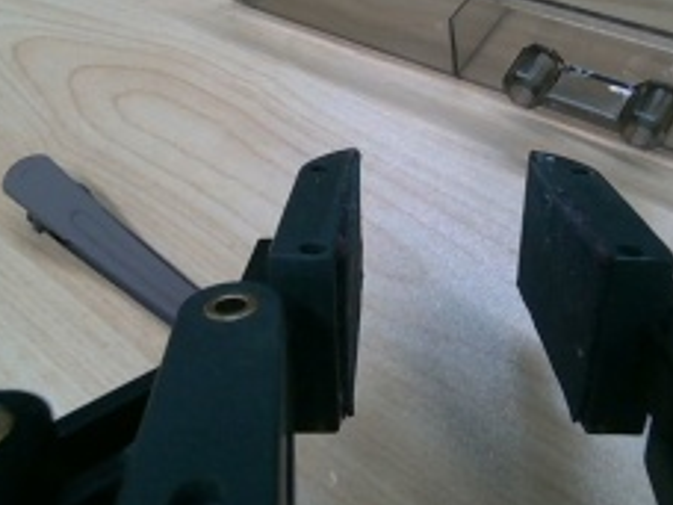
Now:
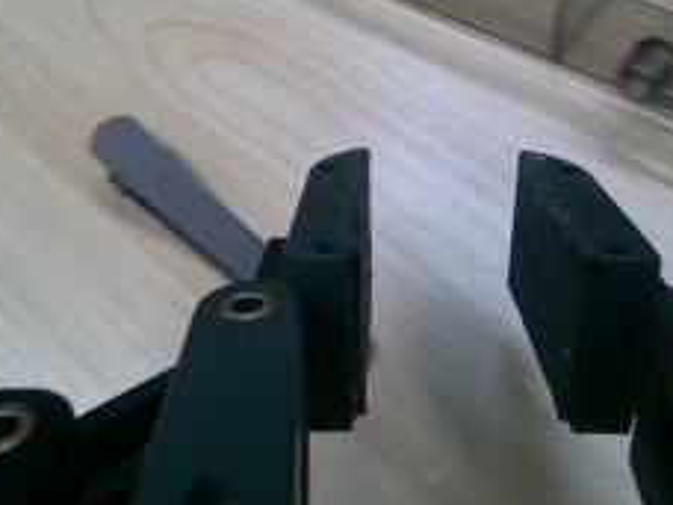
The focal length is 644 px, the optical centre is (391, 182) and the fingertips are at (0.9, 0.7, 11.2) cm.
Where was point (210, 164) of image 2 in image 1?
[127, 197]
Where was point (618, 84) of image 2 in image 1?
[506, 91]
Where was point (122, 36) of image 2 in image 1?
[47, 82]
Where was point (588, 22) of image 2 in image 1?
[487, 38]
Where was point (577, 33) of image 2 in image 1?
[476, 49]
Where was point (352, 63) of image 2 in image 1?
[266, 92]
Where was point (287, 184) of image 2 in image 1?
[201, 211]
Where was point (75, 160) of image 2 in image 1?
out of view
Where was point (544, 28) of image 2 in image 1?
[444, 45]
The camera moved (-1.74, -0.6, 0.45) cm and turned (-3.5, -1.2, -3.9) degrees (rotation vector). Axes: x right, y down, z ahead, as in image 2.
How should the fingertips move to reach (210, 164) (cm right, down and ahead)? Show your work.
Same point in image 1: (127, 197)
Lens distortion: small
With the camera's turn undone = (127, 197) rotated by (3.5, 1.2, 3.9) degrees = (143, 140)
Disparity in x = 143 - 210 = -67 px
Pixels from centre = 143 - 391 = -248 px
Depth = (focal length × move right - pixels from centre × move ahead) / disparity = (644 × (-1.74) - (-248) × 0.45) / (-67) = (-1120.56 - (-111.6)) / (-67) = -1008.96 / (-67) = 15.1 cm
Right of the camera = (x - centre x) × depth / focal length = (210 - 391) × 15.1 / 644 = -4.2 cm
Down from the camera = (y - centre y) × depth / focal length = (164 - 182) × 15.1 / 644 = -0.4 cm
Offset = (right, down, depth) - fingertips = (-4.2, -0.4, 15.1) - (0.9, 0.7, 11.2) = (-5.1, -1.1, 3.9) cm
Would closing now pinch that exact spot? no
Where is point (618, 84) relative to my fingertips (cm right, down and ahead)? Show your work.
Same point in image 1: (506, 91)
Lens distortion: small
With the camera's turn undone = (506, 91) rotated by (3.5, 1.2, 3.9) degrees = (529, 59)
Disparity in x = 529 - 618 = -89 px
Pixels from centre = 529 - 391 = 138 px
Depth = (focal length × move right - pixels from centre × move ahead) / disparity = (644 × (-1.74) - 138 × 0.45) / (-89) = (-1120.56 - 62.1) / (-89) = -1182.66 / (-89) = 13.3 cm
Right of the camera = (x - centre x) × depth / focal length = (618 - 391) × 13.3 / 644 = 4.7 cm
Down from the camera = (y - centre y) × depth / focal length = (84 - 182) × 13.3 / 644 = -2.0 cm
Offset = (right, down, depth) - fingertips = (4.7, -2.0, 13.3) - (0.9, 0.7, 11.2) = (3.8, -2.7, 2.1) cm
Would closing now pinch that exact spot? no
